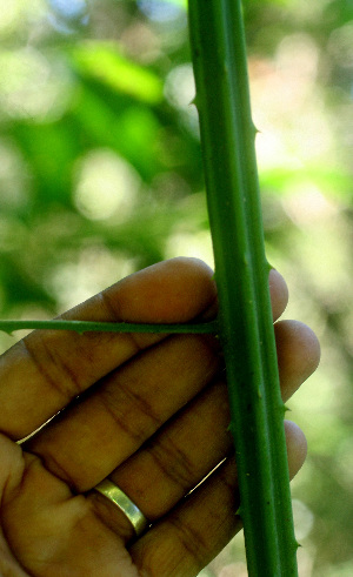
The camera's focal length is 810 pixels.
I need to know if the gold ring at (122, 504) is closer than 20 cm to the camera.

Nope.

